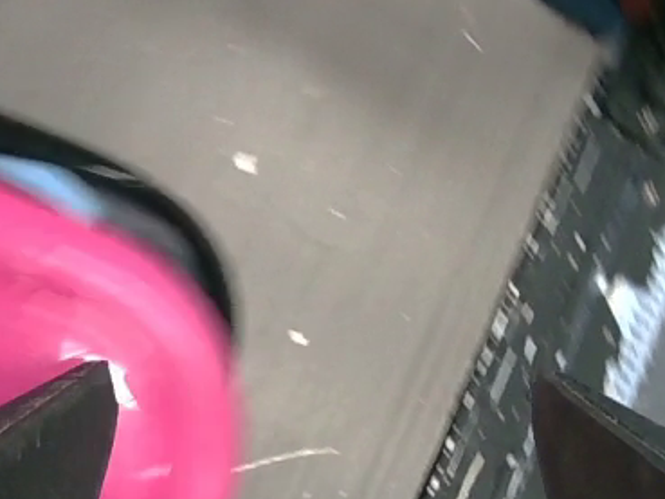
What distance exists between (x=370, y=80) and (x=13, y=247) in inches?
10.87

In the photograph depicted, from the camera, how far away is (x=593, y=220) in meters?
0.515

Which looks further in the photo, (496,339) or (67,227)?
(496,339)

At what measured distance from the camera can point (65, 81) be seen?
38.8 centimetres

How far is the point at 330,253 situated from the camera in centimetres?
43.5

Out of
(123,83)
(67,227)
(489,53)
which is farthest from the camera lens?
(489,53)

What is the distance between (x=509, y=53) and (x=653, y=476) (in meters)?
0.454

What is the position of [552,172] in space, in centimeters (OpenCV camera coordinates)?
(15.6, -5.5, 50.7)

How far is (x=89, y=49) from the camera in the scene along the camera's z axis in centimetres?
39.5

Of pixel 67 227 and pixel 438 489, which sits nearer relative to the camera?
pixel 67 227

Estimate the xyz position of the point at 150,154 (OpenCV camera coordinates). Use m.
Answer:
(-0.102, -0.053, 0.401)

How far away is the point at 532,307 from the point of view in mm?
487

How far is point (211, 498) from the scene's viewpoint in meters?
0.232

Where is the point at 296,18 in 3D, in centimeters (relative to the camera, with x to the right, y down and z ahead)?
(-2.2, -14.1, 44.5)

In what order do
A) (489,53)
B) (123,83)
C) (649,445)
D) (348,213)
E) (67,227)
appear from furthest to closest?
(489,53) → (348,213) → (123,83) → (67,227) → (649,445)

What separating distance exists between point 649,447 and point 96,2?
1.270 feet

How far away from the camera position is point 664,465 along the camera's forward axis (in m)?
0.090

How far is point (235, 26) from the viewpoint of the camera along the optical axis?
42.9 cm

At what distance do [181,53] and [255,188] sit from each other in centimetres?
8.8

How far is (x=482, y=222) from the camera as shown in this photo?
0.479 m

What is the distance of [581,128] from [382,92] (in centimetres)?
16.0

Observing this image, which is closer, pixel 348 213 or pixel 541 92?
pixel 348 213

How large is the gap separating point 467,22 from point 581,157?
4.99 inches
